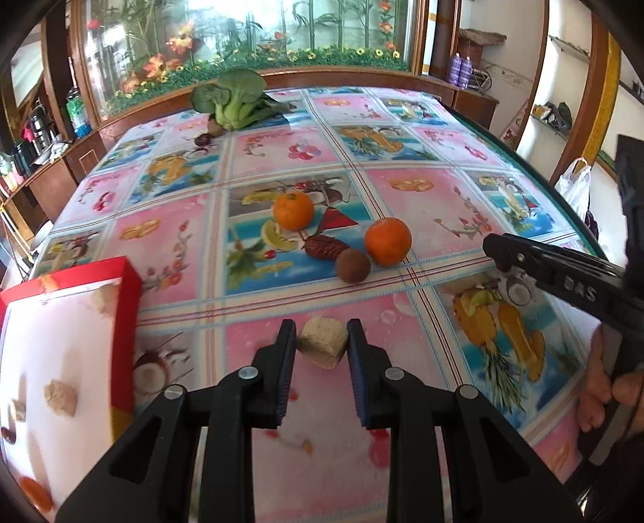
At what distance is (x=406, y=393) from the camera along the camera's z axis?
0.07 meters

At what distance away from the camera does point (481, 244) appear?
0.19 meters

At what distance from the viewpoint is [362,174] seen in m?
0.24

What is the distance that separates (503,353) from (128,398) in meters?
0.24

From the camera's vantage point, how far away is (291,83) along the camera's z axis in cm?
93.8

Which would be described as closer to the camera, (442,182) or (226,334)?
(226,334)

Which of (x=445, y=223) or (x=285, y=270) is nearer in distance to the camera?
(x=285, y=270)

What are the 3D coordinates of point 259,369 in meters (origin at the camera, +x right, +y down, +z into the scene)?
(-0.021, 0.037, 0.080)

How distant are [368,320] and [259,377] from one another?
0.09 metres

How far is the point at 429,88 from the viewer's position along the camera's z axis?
1011 mm

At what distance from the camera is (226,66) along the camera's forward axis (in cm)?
82.8

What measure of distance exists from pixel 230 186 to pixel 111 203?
0.584 feet

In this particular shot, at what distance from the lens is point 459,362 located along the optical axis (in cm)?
12.6

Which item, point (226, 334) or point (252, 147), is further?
point (252, 147)

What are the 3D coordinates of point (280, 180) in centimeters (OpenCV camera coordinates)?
(-3.9, -8.4, 23.5)

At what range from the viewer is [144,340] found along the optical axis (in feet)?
0.43

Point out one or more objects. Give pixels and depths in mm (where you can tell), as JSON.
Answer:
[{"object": "bok choy", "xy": [231, 99], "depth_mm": 293}, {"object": "red box", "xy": [124, 322], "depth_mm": 121}, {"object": "beige cake-like cube", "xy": [322, 347], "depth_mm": 105}, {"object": "brown round fruit", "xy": [352, 264], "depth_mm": 150}, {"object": "orange", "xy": [36, 493]}]
